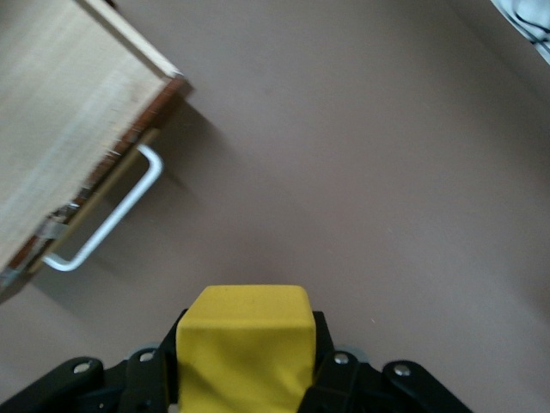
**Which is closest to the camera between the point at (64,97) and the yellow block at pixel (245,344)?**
The yellow block at pixel (245,344)

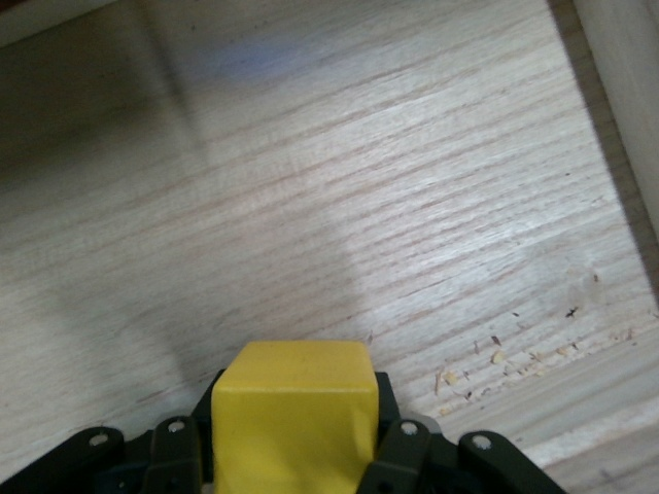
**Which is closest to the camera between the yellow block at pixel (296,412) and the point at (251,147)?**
The yellow block at pixel (296,412)

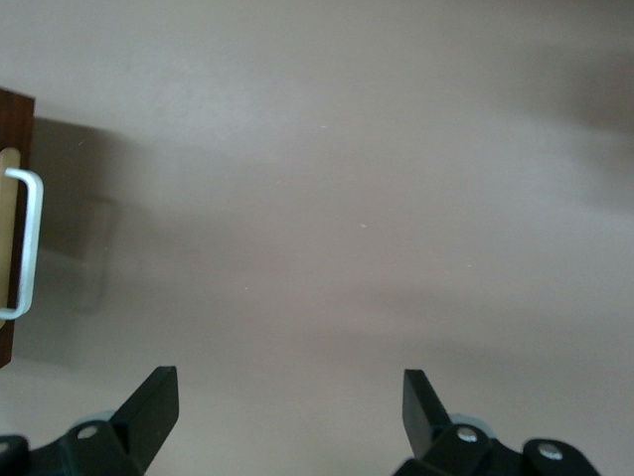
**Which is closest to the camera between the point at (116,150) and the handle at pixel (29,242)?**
The handle at pixel (29,242)

